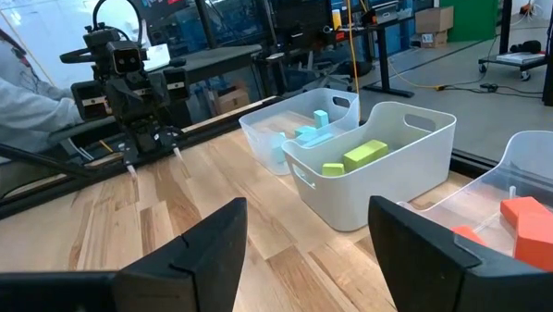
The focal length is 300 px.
- What's the range from the camera to pixel <472, 35>?
- 432.5 centimetres, roughly.
- Does pixel <157, 172> appear closer to the camera than pixel <528, 224> in this picture? Return a boolean.
- false
- What depth does the camera see pixel <178, 286> at?
- Around 5.3 centimetres.
- Can you estimate how far pixel <472, 35> is from pixel <404, 290>?
- roughly 543.2 centimetres
- depth from camera for pixel <404, 290>
- Looks like 8.0 centimetres.
- How far away from the viewer does pixel <210, 159> sit?
- Maybe 63.7 centimetres.
- Pixel <372, 179> — depth?
- Around 32.0 centimetres.
